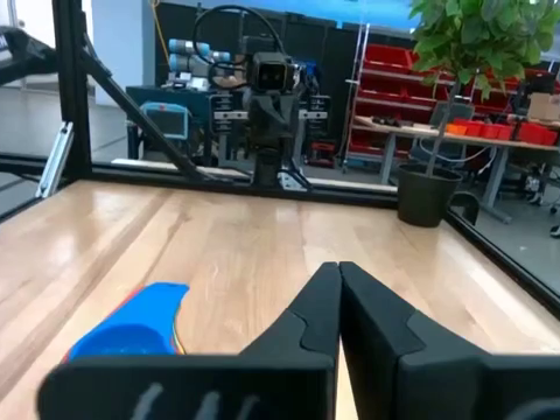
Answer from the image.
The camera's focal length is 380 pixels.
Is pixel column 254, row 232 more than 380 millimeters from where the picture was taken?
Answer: yep
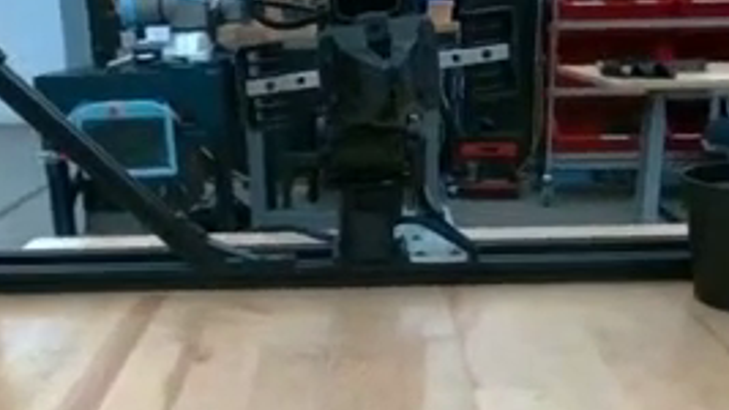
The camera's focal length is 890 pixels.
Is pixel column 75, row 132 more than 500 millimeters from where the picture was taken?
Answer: yep
